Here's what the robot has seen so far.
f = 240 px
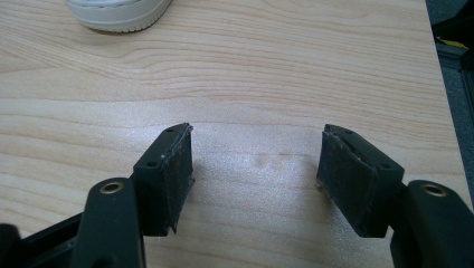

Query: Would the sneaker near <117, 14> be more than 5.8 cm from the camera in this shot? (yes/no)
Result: Yes.
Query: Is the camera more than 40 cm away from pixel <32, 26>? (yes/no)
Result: No.
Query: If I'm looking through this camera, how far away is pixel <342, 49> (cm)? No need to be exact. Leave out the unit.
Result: 15
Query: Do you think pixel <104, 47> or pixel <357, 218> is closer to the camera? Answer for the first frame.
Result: pixel <357, 218>
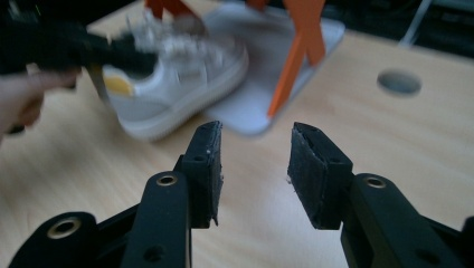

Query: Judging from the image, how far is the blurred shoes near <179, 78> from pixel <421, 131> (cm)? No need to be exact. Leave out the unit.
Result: 26
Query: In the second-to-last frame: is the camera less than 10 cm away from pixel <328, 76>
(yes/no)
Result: No.
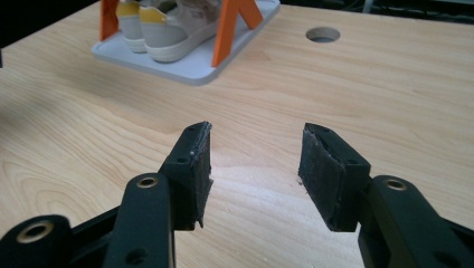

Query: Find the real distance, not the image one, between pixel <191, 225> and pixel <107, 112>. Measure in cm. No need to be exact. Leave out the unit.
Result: 27
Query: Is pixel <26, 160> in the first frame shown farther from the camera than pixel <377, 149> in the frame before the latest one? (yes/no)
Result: No.
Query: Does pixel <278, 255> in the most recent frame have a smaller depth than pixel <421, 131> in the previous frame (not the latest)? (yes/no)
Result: Yes.
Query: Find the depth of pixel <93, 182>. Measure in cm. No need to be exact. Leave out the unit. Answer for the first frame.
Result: 11
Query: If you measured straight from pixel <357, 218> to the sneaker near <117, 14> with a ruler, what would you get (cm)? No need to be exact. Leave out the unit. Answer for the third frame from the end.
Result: 15
